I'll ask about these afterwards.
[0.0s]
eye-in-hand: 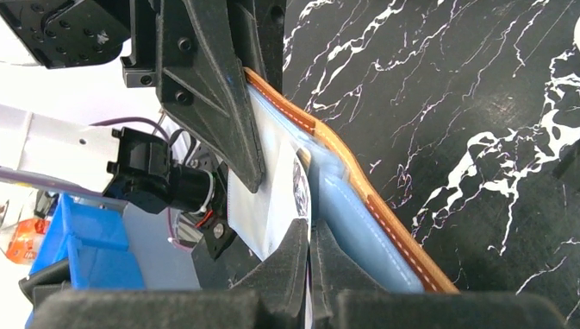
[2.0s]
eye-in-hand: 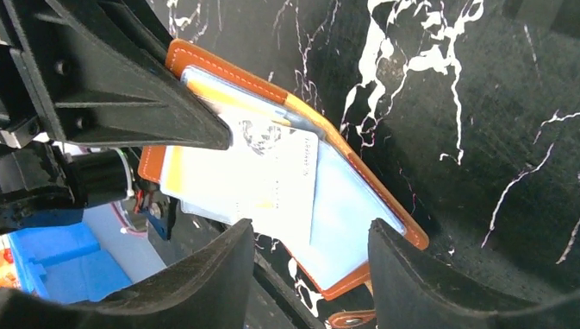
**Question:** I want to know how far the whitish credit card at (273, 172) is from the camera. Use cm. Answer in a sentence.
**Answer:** In this image, the depth of the whitish credit card at (273, 172) is roughly 19.7 centimeters.

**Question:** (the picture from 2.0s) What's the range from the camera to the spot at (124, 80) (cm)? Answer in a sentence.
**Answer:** By my estimate, the spot at (124, 80) is 18.0 centimeters from the camera.

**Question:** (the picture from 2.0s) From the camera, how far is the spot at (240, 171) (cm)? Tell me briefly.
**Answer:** The spot at (240, 171) sits 20.4 centimeters from the camera.

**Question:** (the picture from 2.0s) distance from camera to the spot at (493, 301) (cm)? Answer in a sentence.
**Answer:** The photo places the spot at (493, 301) at a depth of 6.5 centimeters.

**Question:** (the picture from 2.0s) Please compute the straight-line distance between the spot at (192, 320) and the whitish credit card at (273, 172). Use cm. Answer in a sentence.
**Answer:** The direct distance between the spot at (192, 320) and the whitish credit card at (273, 172) works out to 13.2 centimeters.

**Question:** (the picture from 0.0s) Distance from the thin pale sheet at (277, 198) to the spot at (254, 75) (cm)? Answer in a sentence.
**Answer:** The distance separating the spot at (254, 75) and the thin pale sheet at (277, 198) is roughly 5.8 centimeters.

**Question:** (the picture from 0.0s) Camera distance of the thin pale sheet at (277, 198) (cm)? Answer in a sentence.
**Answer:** The thin pale sheet at (277, 198) lies at roughly 16.7 centimeters from the camera.

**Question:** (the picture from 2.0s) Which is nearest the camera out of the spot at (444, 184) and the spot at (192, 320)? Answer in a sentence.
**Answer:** In the depth comparison of the spot at (444, 184) and the spot at (192, 320), the closer one is the spot at (192, 320).

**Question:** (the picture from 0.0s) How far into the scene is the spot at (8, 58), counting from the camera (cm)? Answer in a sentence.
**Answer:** The z-distance from the camera to the spot at (8, 58) is 27.2 centimeters.

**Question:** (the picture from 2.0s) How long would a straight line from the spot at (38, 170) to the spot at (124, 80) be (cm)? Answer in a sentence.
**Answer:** The actual distance between the spot at (38, 170) and the spot at (124, 80) is close to 26.1 centimeters.

